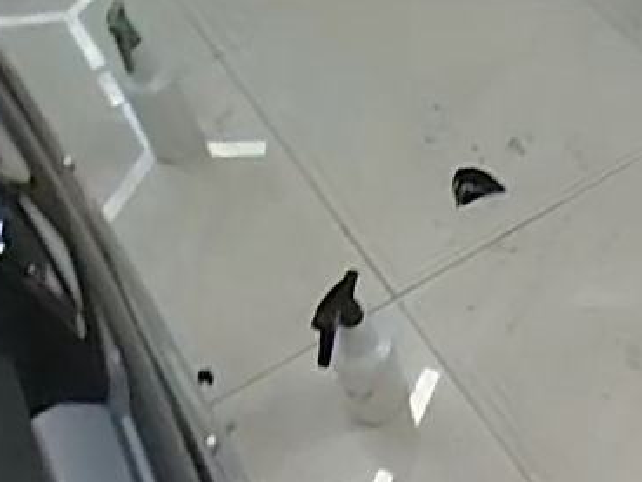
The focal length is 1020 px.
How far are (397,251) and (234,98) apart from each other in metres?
0.413

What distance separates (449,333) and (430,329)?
0.027 meters

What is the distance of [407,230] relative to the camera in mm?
1566

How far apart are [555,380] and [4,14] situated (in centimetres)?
146.1

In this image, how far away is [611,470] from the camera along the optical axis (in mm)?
1271

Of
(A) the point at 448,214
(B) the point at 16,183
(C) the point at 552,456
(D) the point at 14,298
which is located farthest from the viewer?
(A) the point at 448,214

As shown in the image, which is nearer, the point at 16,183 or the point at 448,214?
the point at 16,183

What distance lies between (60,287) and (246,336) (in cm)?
118.9

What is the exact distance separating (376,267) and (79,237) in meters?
0.999

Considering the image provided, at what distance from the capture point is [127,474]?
427 mm

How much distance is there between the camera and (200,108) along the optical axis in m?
1.741

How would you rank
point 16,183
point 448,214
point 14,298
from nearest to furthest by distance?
point 14,298, point 16,183, point 448,214

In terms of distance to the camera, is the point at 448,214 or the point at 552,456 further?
the point at 448,214

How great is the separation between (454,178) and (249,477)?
567 mm

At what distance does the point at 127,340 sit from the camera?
49.7 cm

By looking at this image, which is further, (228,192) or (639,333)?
(228,192)

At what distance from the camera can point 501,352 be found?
1.394 meters

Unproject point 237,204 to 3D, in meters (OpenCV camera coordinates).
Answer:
(-0.131, -0.059, 1.699)

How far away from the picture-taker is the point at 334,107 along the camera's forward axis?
1.721 m

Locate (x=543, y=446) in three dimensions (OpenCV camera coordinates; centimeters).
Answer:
(28.8, 26.8, 130.2)

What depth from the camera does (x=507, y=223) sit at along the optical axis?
1.529 metres

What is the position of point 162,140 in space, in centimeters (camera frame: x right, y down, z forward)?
(-24.3, -15.8, 166.6)

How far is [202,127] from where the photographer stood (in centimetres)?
172.8
